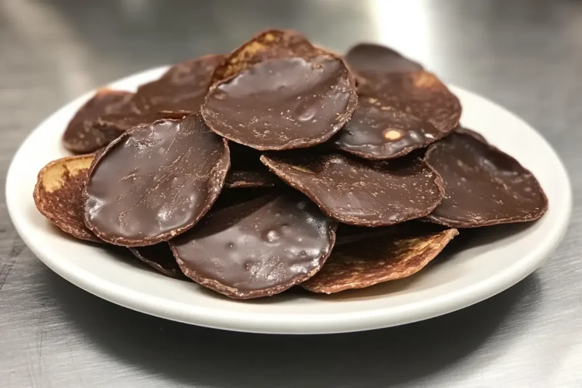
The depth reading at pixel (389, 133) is 31 cm.
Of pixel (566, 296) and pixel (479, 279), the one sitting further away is pixel (566, 296).
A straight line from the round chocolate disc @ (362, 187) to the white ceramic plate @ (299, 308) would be 5 cm long.
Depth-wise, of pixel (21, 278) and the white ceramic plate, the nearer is the white ceramic plate.
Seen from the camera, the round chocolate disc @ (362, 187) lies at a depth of 29 cm.
